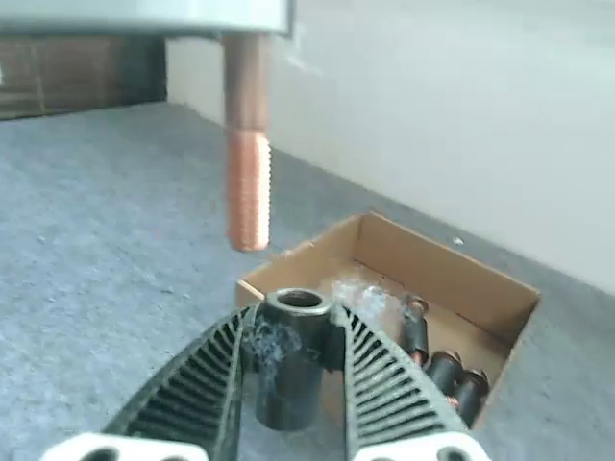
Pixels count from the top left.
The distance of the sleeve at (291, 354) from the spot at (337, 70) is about 46.8 centimeters.
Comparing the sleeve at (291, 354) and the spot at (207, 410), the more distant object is the sleeve at (291, 354).
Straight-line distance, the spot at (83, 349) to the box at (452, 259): 26.4 centimeters.
